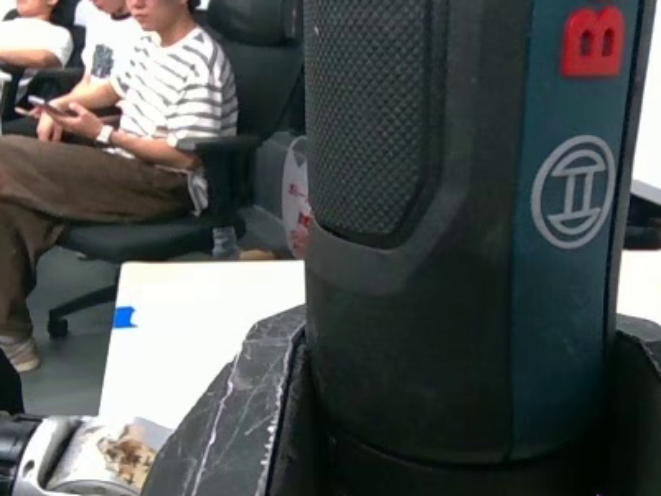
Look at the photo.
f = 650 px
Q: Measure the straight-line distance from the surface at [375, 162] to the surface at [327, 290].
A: 1.6 cm.
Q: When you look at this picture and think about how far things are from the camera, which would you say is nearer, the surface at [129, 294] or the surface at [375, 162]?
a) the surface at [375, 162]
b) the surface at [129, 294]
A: a
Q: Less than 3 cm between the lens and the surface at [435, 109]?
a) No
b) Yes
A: a
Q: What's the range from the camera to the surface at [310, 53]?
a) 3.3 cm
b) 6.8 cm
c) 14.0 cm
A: b
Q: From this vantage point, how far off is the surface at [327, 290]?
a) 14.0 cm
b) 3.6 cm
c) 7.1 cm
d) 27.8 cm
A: c
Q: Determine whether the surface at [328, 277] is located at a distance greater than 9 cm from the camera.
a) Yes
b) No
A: b
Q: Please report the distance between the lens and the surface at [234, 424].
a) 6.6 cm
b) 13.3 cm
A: a
